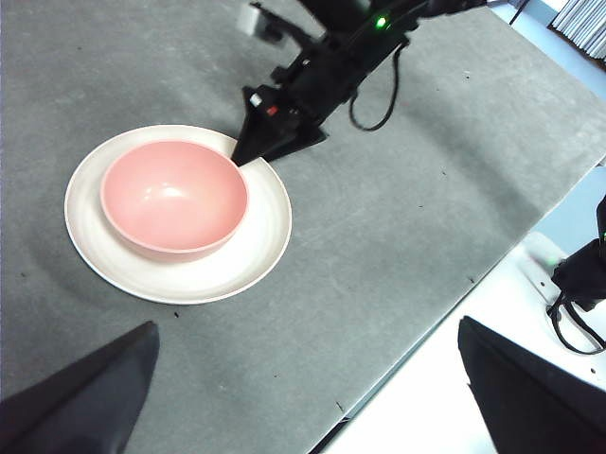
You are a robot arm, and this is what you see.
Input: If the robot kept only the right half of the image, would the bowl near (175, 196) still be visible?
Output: no
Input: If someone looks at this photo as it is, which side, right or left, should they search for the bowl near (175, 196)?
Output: left
